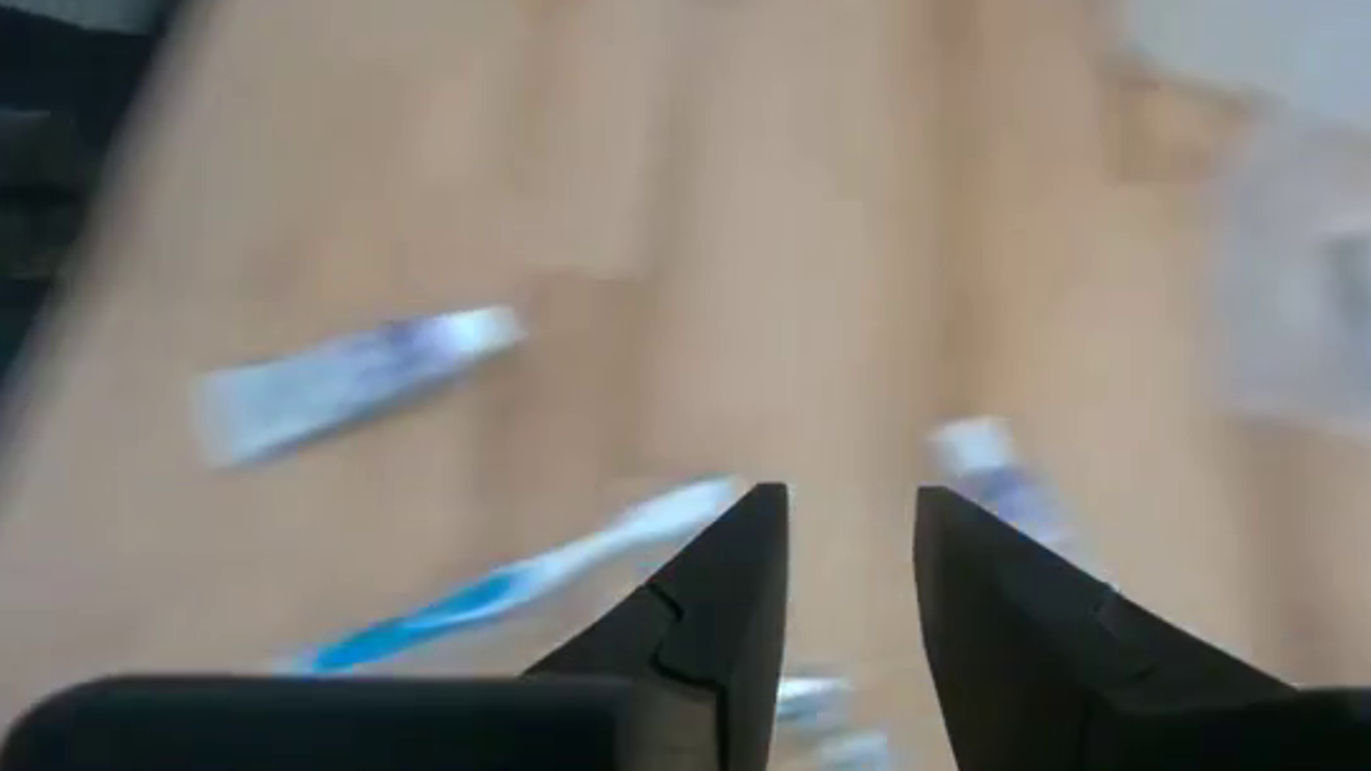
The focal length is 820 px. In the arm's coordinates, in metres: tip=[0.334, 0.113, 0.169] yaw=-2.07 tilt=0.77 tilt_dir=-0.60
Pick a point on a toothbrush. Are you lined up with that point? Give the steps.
Toothbrush: at (495, 598)
Where the gripper would land if lowered vertically: (767, 640)
Error right in the picture ≈ -0.089 m
Error up in the picture ≈ 0.012 m
Picture right, in the arm's axes = (cos(yaw), sin(yaw)) = (cos(-2.07), sin(-2.07)) = (-0.479, -0.878)
Picture up, in the arm's axes = (-sin(yaw), cos(yaw)) = (0.878, -0.479)
Move = error right × picture right + error up × picture up = -0.089 × (-0.479, -0.878) + 0.012 × (0.878, -0.479) = (0.053, 0.072) m
Target = tip + move = (0.334, 0.113) + (0.053, 0.072) = (0.387, 0.185) m
Distance to move = √(0.053² + 0.072²) = 0.089 m
Lined up (within 0.02 m)? 0.089 ≥ 0.02, so no
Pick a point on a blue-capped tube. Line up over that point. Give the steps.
Blue-capped tube: at (994, 464)
Where the gripper would land if lowered vertically: (767, 640)
Error right in the picture ≈ 0.079 m
Error up in the picture ≈ 0.060 m
Picture right, in the arm's axes = (cos(yaw), sin(yaw)) = (cos(-2.07), sin(-2.07)) = (-0.479, -0.878)
Picture up, in the arm's axes = (-sin(yaw), cos(yaw)) = (0.878, -0.479)
Move = error right × picture right + error up × picture up = 0.079 × (-0.479, -0.878) + 0.060 × (0.878, -0.479) = (0.015, -0.098) m
Target = tip + move = (0.334, 0.113) + (0.015, -0.098) = (0.349, 0.015) m
Distance to move = √(0.015² + (-0.098)²) = 0.099 m
Lined up before moving (within 0.02 m)? 0.099 ≥ 0.02, so no
